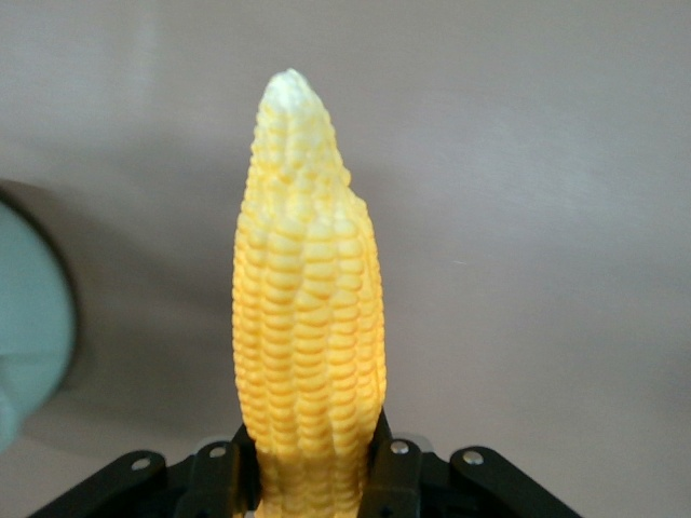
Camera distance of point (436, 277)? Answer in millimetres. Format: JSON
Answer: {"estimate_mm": 358}
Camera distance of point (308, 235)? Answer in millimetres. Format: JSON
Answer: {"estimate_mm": 98}
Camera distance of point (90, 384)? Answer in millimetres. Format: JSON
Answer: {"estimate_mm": 415}
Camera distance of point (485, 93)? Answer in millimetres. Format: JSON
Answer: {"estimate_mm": 323}
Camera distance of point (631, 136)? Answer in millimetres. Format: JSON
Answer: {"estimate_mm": 319}
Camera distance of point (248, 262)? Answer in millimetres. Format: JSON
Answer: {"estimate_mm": 103}
